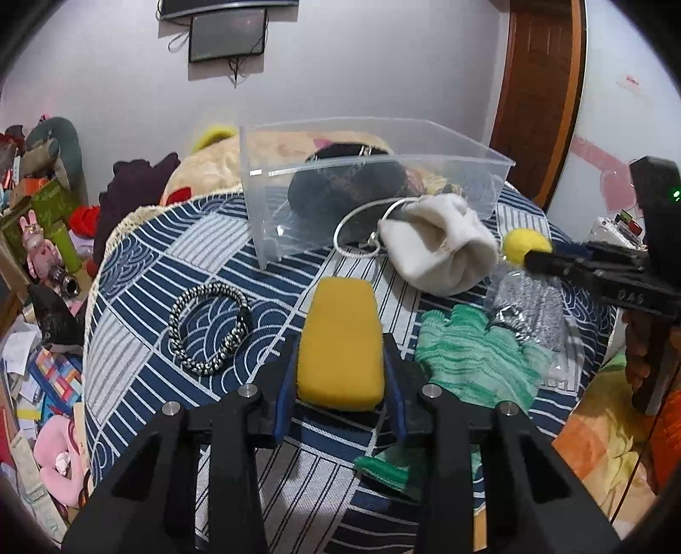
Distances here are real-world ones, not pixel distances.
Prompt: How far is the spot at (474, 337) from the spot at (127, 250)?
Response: 30.5 centimetres

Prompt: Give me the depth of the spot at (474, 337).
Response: 12.0 centimetres

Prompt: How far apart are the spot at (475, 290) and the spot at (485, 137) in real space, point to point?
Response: 239.8 centimetres

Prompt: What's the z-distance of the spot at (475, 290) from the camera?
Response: 17.8 centimetres

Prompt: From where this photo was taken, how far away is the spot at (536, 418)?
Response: 10.6 centimetres

